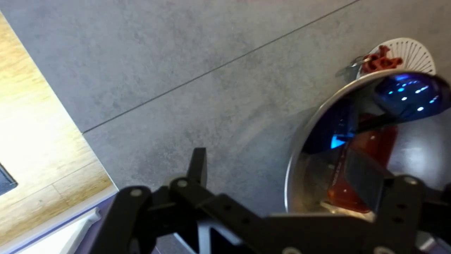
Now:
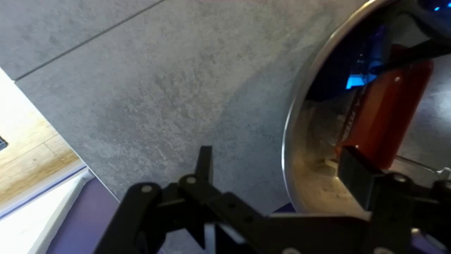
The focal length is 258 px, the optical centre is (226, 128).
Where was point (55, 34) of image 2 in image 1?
[117, 101]
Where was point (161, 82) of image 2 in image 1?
[190, 136]
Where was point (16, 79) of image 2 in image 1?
[84, 131]
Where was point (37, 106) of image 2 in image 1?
[96, 152]
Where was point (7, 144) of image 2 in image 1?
[17, 184]
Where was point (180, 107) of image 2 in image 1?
hidden
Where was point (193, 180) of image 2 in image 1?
on the gripper
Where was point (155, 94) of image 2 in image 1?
[185, 145]
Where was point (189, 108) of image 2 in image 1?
[210, 156]
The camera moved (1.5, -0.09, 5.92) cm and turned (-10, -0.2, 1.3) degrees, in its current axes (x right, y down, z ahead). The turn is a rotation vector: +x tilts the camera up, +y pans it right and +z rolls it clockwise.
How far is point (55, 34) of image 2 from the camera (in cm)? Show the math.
In image 1: (117, 101)
Lens distortion: small
Corrected for the turn = (117, 101) rotated by (10, 0.2, -1.3) degrees = (113, 57)
Parallax in x = 113 - 55 = 58 px
Pixels from centre = 113 - 226 = -113 px
Depth = (focal length * move right - pixels from centre * move ahead) / parallax = (258 * 1.5 - (-113) * 5.92) / 58 = (387 - (-668.96)) / 58 = 1055.96 / 58 = 18.2 cm
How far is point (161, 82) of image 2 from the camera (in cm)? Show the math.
In image 1: (190, 136)
Lens distortion: small
Corrected for the turn = (190, 136) rotated by (10, 0.2, -1.3) degrees = (190, 92)
Parallax in x = 190 - 161 = 29 px
Pixels from centre = 190 - 226 = -36 px
Depth = (focal length * move right - pixels from centre * move ahead) / parallax = (258 * 1.5 - (-36) * 5.92) / 29 = (387 - (-213.12)) / 29 = 600.12 / 29 = 20.7 cm
